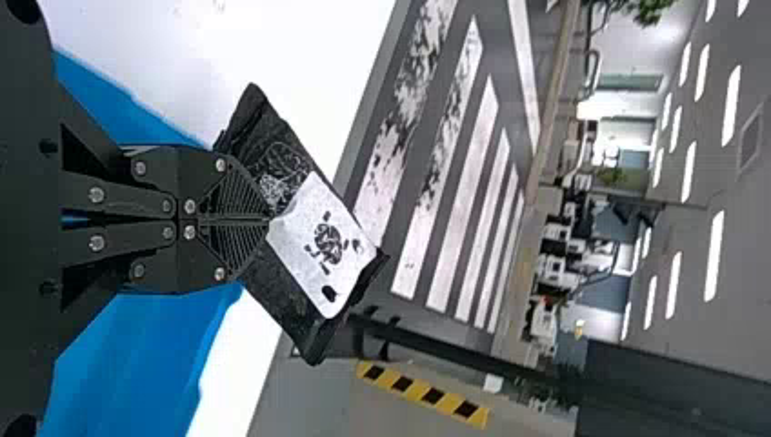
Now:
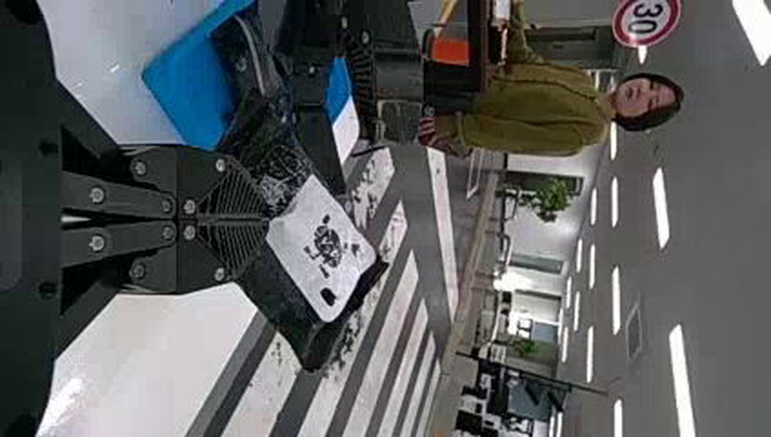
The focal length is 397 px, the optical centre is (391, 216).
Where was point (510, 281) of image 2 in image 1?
[596, 108]
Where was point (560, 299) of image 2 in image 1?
[656, 120]
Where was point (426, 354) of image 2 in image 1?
[509, 187]
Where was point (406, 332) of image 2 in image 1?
[488, 168]
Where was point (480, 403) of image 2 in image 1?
[564, 230]
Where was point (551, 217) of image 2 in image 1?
[653, 19]
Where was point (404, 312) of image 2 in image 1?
[485, 145]
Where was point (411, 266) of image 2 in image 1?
[490, 94]
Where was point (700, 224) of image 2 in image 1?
out of view
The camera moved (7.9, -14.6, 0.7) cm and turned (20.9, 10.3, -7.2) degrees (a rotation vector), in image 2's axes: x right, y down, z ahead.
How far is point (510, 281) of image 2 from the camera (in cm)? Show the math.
In image 1: (596, 108)
Lens distortion: small
With the camera's turn undone = (596, 108) rotated by (-20.9, -10.3, 7.2) degrees = (511, 278)
Parallax in y = 278 - 281 = -3 px, too small to triangulate
Depth by eye ≈ 886.3 cm
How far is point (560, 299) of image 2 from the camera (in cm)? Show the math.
In image 1: (656, 120)
Lens distortion: small
With the camera's turn undone = (656, 120) rotated by (-20.9, -10.3, 7.2) degrees = (562, 295)
Parallax in y = 295 - 299 = -4 px, too small to triangulate
Depth by eye ≈ 845.6 cm
